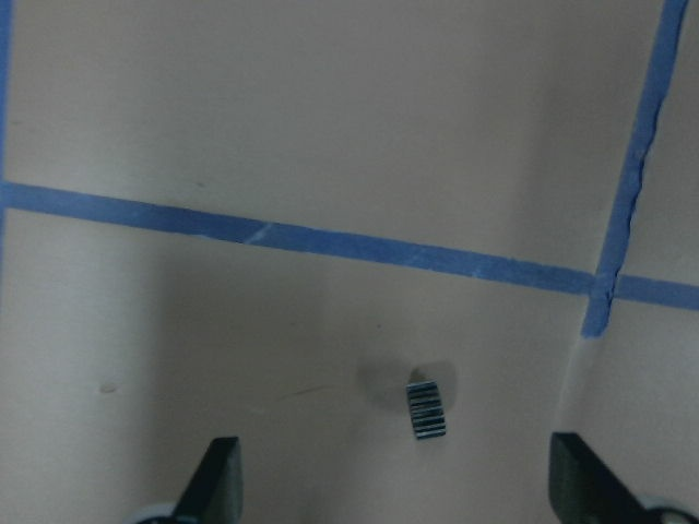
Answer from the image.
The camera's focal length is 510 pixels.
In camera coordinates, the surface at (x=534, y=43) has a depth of 0.193 m.
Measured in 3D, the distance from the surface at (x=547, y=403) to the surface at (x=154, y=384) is 0.170 m.
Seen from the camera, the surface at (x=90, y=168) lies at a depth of 0.199 m.
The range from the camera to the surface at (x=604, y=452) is 0.227 m.
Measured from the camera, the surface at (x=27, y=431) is 0.220 m away.
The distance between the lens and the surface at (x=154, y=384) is 0.218 m.
